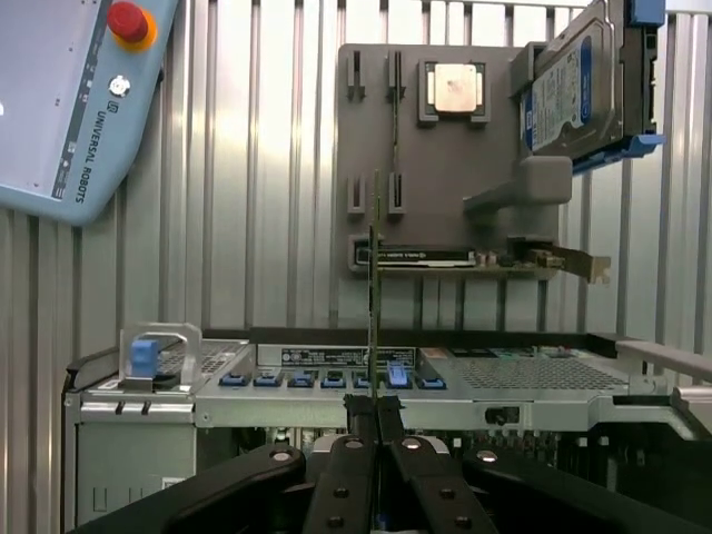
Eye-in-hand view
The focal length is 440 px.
> Is the width of the square silver-capped processor chip shorter than 2 centimeters?
Nope.
> the spot where the square silver-capped processor chip seen at (456, 89) is: what camera-relative move (left/right, up/down, forward/back) gets the grey plastic holder plate seen at (453, 160) there? Answer in cm.
0.0 centimeters to the right, 6.0 centimeters up and 1.5 centimeters back.
